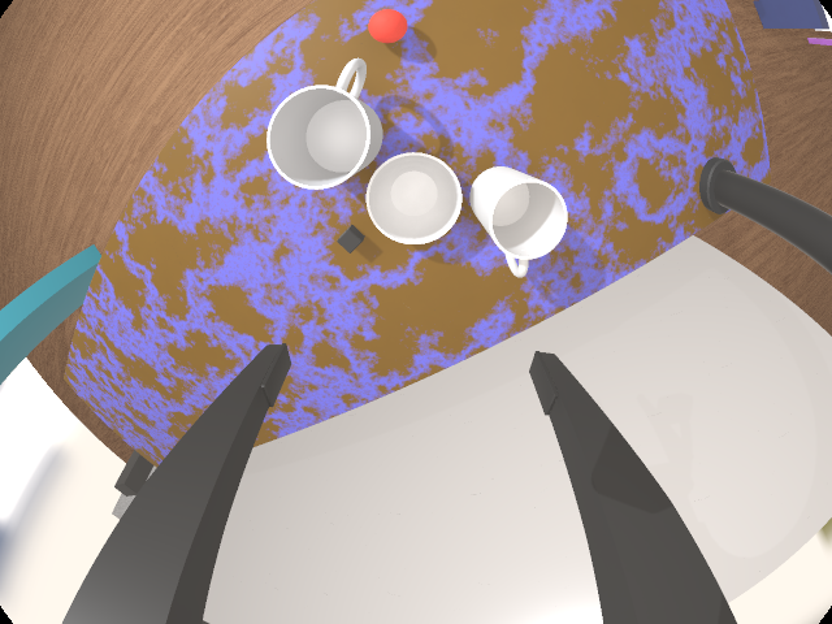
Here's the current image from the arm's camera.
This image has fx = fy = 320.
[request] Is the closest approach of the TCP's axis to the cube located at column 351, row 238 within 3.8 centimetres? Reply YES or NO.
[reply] NO
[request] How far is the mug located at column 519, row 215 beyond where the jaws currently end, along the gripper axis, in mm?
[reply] 284 millimetres
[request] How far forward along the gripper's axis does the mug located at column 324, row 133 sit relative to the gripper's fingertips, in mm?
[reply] 283 millimetres
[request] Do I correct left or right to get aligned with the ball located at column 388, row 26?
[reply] Left
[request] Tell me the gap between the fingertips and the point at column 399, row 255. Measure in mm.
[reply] 297 millimetres
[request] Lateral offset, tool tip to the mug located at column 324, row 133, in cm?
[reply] Left 10.2 centimetres
